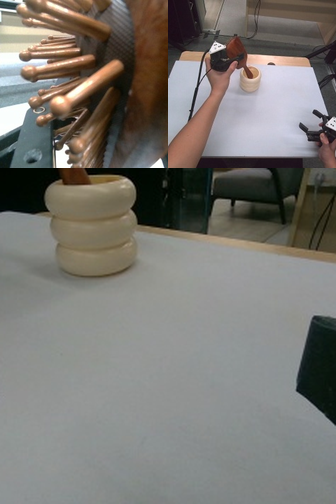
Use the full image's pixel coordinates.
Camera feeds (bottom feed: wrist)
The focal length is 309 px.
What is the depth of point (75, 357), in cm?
23.8
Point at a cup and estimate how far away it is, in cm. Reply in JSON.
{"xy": [93, 225], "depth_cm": 33.1}
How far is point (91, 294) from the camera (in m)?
0.326
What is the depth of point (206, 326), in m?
0.264
